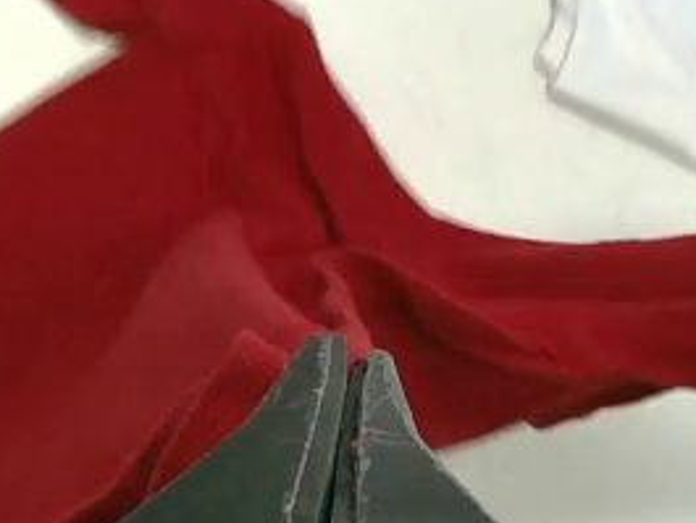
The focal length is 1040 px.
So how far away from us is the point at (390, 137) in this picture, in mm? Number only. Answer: 717
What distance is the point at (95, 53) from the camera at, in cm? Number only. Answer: 63.5
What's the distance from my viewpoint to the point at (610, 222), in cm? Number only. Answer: 78.6
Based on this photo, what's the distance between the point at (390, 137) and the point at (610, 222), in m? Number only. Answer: 0.193
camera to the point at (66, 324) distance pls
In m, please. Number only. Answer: 0.564
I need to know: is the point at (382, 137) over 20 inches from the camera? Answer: Yes.
